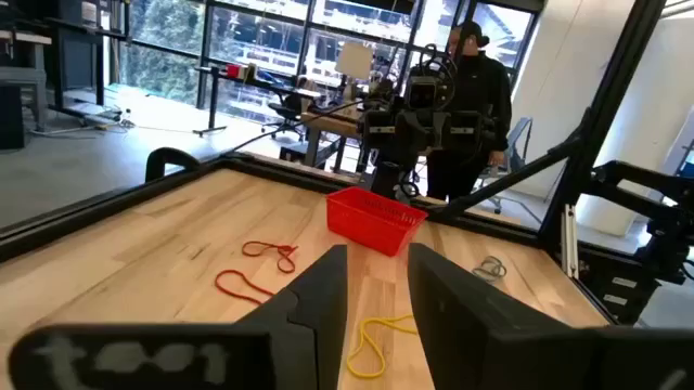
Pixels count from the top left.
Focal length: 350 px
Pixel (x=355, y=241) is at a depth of 58cm.
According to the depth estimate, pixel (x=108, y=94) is 427cm from the camera.
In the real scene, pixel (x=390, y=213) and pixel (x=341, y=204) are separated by 12cm, point to point.
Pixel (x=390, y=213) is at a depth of 65cm.
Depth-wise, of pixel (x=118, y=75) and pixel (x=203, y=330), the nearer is pixel (x=203, y=330).
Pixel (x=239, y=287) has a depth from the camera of 40cm.
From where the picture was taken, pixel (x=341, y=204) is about 57cm away.
